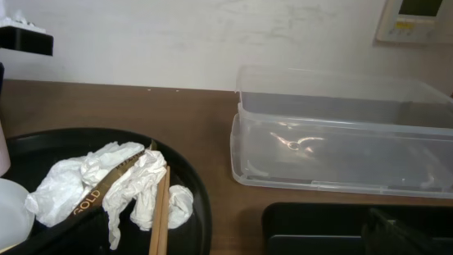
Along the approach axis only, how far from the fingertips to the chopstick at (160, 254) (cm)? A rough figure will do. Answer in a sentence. The along-axis distance from the fingertips to the chopstick at (160, 254) works out to 9 centimeters.
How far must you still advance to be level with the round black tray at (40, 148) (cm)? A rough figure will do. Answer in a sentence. The forward offset of the round black tray at (40, 148) from the gripper's fingertips along the approach axis is 25 centimeters.
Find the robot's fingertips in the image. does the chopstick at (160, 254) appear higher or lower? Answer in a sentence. The chopstick at (160, 254) is lower in the image.
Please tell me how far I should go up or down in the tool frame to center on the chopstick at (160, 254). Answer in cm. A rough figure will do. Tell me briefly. Move 13 centimeters down.
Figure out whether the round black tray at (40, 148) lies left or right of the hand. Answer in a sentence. From the hand's current position, the round black tray at (40, 148) is to the left.
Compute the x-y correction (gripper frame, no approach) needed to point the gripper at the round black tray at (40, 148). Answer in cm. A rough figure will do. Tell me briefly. Move 28 centimeters to the left and 12 centimeters down.
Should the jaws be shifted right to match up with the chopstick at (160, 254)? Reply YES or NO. NO
